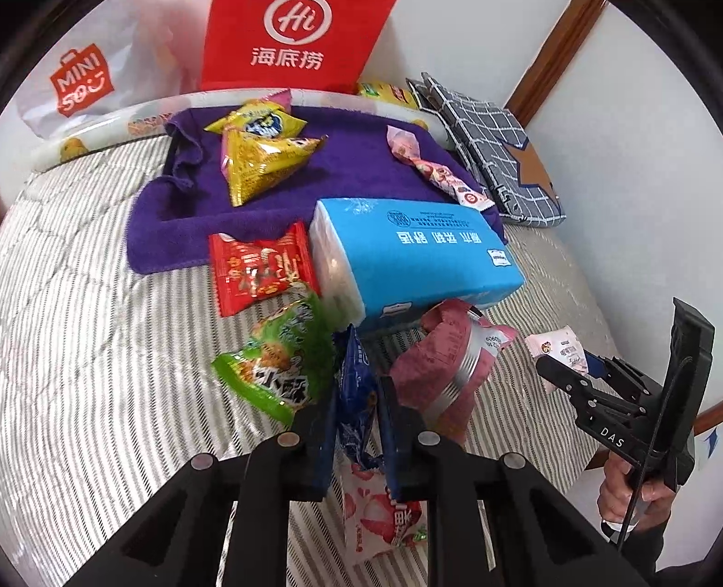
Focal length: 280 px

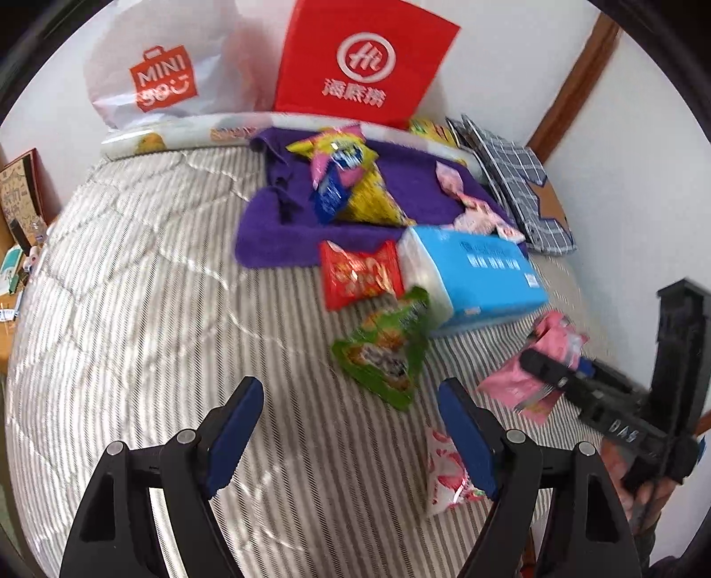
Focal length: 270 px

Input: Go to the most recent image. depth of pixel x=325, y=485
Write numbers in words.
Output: one hundred forty-nine millimetres
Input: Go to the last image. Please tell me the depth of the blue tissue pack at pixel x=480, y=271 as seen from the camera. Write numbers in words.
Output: two hundred nine millimetres
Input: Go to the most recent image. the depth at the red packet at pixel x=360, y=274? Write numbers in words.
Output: two hundred fourteen millimetres
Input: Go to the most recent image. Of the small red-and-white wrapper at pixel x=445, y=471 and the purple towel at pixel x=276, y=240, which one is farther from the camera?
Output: the purple towel
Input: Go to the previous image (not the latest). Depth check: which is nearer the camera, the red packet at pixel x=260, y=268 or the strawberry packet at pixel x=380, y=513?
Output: the strawberry packet
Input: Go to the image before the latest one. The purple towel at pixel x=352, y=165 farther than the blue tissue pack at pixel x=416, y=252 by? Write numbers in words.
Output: one hundred thirty millimetres
